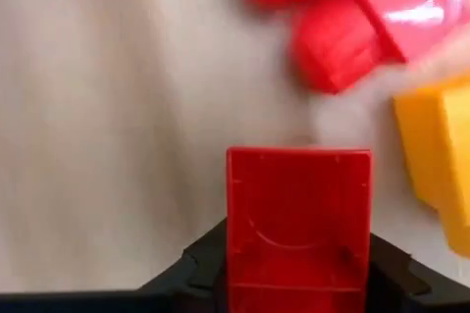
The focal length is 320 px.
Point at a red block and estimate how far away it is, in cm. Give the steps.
Location: (299, 230)
Opposite edges: (226, 246), (369, 249)
Size in the image = sqrt((369 - 226)^2 + (249 - 246)^2) = 143 px
True size: about 3.4 cm
Distance = focal length * true size / size in the image = 320 * 3.4 / 143 = 7.6 cm
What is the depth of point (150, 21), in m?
0.11
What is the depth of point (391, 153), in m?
0.12
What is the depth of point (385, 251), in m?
0.08
